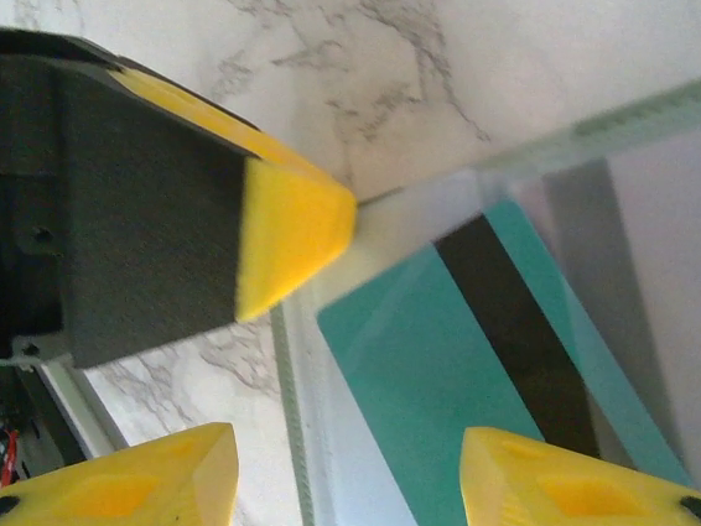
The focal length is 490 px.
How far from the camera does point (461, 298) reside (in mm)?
110

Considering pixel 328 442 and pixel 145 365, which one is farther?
pixel 145 365

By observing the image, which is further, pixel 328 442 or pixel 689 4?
pixel 328 442

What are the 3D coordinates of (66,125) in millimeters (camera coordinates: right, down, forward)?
(-47, -23, 80)

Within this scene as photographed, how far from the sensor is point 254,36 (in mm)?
162

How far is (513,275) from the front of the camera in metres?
0.105

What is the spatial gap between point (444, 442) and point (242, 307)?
5.5 cm

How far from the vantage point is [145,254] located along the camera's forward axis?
9.2 cm

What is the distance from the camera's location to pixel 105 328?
0.096m

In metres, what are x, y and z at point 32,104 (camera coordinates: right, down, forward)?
(-0.055, -0.027, 0.082)

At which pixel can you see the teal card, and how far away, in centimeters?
[446,370], 11.2 centimeters

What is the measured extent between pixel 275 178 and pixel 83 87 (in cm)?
3.5

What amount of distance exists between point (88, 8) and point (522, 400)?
10.04 inches

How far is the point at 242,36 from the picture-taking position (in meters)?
0.166

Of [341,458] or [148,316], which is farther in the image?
[341,458]

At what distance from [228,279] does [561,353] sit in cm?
7.0

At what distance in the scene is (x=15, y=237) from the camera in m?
0.091

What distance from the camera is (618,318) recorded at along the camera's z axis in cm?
10.2
